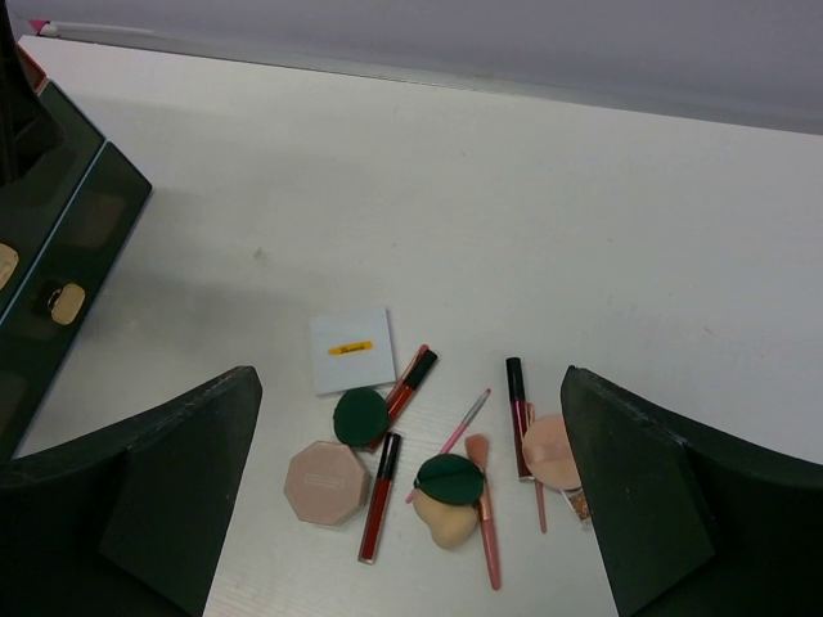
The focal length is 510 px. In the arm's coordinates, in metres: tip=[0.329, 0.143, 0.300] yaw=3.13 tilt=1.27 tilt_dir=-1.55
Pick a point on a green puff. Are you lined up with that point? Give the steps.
Green puff: at (360, 417)
Spot straight below the gripper: (447, 470)
Offset right in the image ≈ -0.075 m
Offset up in the image ≈ 0.046 m
Image right, in the arm's axes = (cos(yaw), sin(yaw)) = (cos(3.13), sin(3.13)) = (-1.000, 0.012)
Image up, in the arm's axes = (-sin(yaw), cos(yaw)) = (-0.012, -1.000)
Move = offset right * image right + offset up * image up = -0.075 * (-1.000, 0.012) + 0.046 * (-0.012, -1.000) = (0.074, -0.047) m
Target = tip + move = (0.329, 0.143) + (0.074, -0.047) = (0.403, 0.096) m
Distance to move = sqrt(0.074^2 + (-0.047)^2) = 0.088 m
Lined up (within 0.02 m)? 0.088 >= 0.02, so no
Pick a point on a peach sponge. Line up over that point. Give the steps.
Peach sponge: at (440, 517)
Spot straight below the gripper: (447, 470)
Offset right in the image ≈ -0.007 m
Offset up in the image ≈ -0.034 m
Image right, in the arm's axes = (cos(yaw), sin(yaw)) = (cos(3.13), sin(3.13)) = (-1.000, 0.012)
Image up, in the arm's axes = (-sin(yaw), cos(yaw)) = (-0.012, -1.000)
Move = offset right * image right + offset up * image up = -0.007 * (-1.000, 0.012) + (-0.034) * (-0.012, -1.000) = (0.007, 0.034) m
Target = tip + move = (0.329, 0.143) + (0.007, 0.034) = (0.336, 0.177) m
Distance to move = sqrt(0.007^2 + 0.034^2) = 0.035 m
Lined up already (within 0.02 m)? 0.035 >= 0.02, so no
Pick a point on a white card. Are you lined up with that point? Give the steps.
White card: at (351, 348)
Spot straight below the gripper: (447, 470)
Offset right in the image ≈ -0.086 m
Offset up in the image ≈ 0.110 m
Image right, in the arm's axes = (cos(yaw), sin(yaw)) = (cos(3.13), sin(3.13)) = (-1.000, 0.012)
Image up, in the arm's axes = (-sin(yaw), cos(yaw)) = (-0.012, -1.000)
Move = offset right * image right + offset up * image up = -0.086 * (-1.000, 0.012) + 0.110 * (-0.012, -1.000) = (0.085, -0.111) m
Target = tip + move = (0.329, 0.143) + (0.085, -0.111) = (0.414, 0.032) m
Distance to move = sqrt(0.085^2 + (-0.111)^2) = 0.140 m
Lined up (within 0.02 m)? 0.140 >= 0.02, so no
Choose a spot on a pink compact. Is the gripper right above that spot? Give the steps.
Pink compact: at (325, 482)
Spot straight below the gripper: (447, 470)
Offset right in the image ≈ -0.098 m
Offset up in the image ≈ -0.009 m
Image right, in the arm's axes = (cos(yaw), sin(yaw)) = (cos(3.13), sin(3.13)) = (-1.000, 0.012)
Image up, in the arm's axes = (-sin(yaw), cos(yaw)) = (-0.012, -1.000)
Move = offset right * image right + offset up * image up = -0.098 * (-1.000, 0.012) + (-0.009) * (-0.012, -1.000) = (0.098, 0.008) m
Target = tip + move = (0.329, 0.143) + (0.098, 0.008) = (0.427, 0.151) m
Distance to move = sqrt(0.098^2 + 0.008^2) = 0.098 m
Lined up (within 0.02 m)? 0.098 >= 0.02, so no
